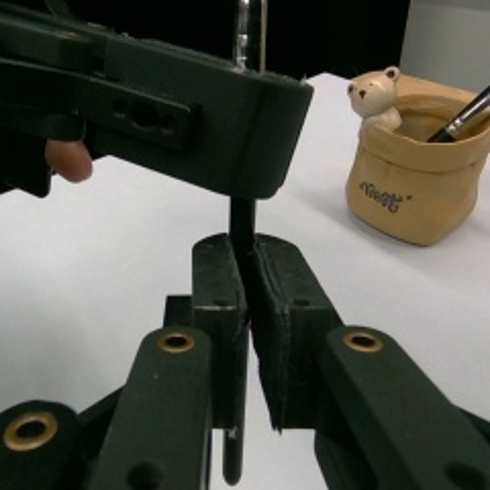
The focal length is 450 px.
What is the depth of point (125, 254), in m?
0.339
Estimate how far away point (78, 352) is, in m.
0.270
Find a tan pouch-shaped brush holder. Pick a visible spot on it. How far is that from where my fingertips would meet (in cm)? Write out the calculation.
Where the fingertips would meet: pixel (238, 270), depth ≈ 11.2 cm
Tan pouch-shaped brush holder: pixel (413, 178), depth ≈ 26.9 cm
Ahead = object depth - fingertip depth = 26.9 - 11.2 = 15.7 cm
Right of the fingertips ≈ 11.9 cm
Down from the fingertips ≈ -4.7 cm
Total distance = √(ahead² + right² + down²) = √(15.7² + 11.9² + (-4.7)²) = 20.3 cm
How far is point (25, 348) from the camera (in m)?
0.279
